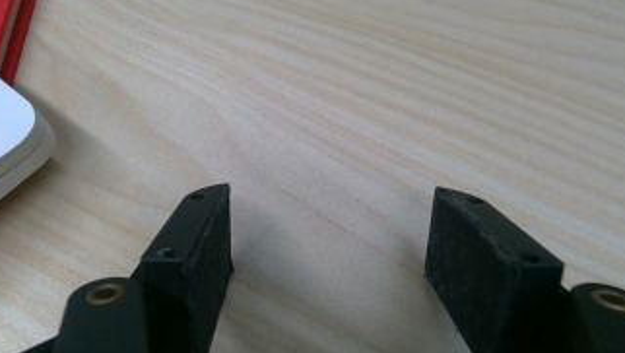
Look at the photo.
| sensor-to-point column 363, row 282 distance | 0.108 meters |
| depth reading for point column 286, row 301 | 0.104 meters |
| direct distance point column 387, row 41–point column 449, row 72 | 0.024 meters |
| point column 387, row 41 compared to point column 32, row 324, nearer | point column 32, row 324 |
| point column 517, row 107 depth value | 0.138 meters |
